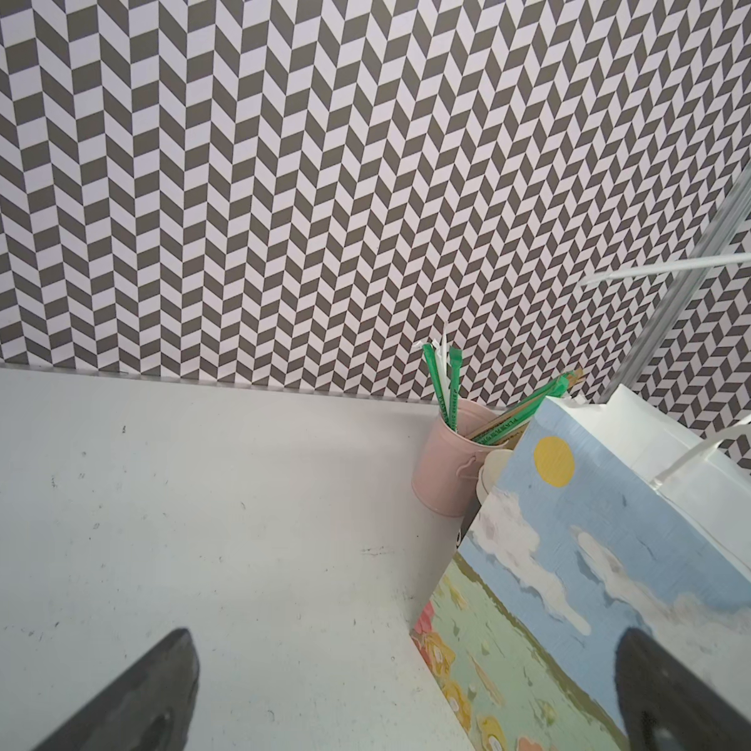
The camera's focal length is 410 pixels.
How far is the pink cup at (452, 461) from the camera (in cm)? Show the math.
True span ≈ 15.4 cm
Edges: (433, 510), (477, 403)
Span in pixels = √((477 − 433)² + (510 − 403)²) = 116 px
Depth = focal length × true span ÷ span in pixels = 410 × 15.4 ÷ 116 = 54.4 cm
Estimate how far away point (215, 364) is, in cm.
62.8
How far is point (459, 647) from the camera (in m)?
0.353
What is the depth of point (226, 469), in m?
0.496
